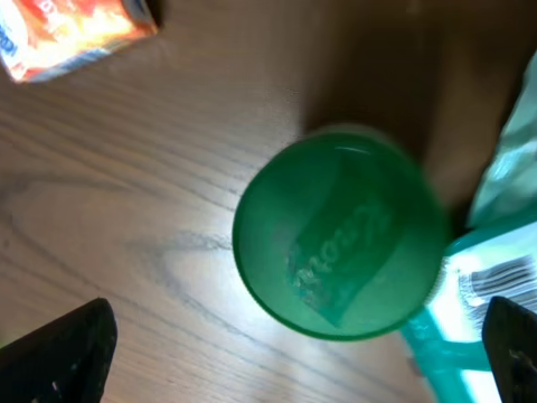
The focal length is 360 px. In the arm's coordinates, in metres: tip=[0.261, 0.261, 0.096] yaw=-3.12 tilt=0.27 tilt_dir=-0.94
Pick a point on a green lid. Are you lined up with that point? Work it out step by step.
Green lid: pixel (341, 240)
Spot straight below the gripper: (305, 296)
Error right in the image ~ 0.010 m
Error up in the image ~ 0.019 m
Image right, in the arm's axes = (cos(yaw), sin(yaw)) = (cos(-3.12), sin(-3.12)) = (-1.000, -0.022)
Image up, in the arm's axes = (-sin(yaw), cos(yaw)) = (0.022, -1.000)
Move = error right * image right + error up * image up = 0.010 * (-1.000, -0.022) + 0.019 * (0.022, -1.000) = (-0.010, -0.019) m
New position = tip + move = (0.261, 0.261) + (-0.010, -0.019) = (0.251, 0.242) m
Distance to move = sqrt((-0.010)**2 + (-0.019)**2) = 0.021 m
Lined up (within 0.02 m)? 0.021 >= 0.02, so no
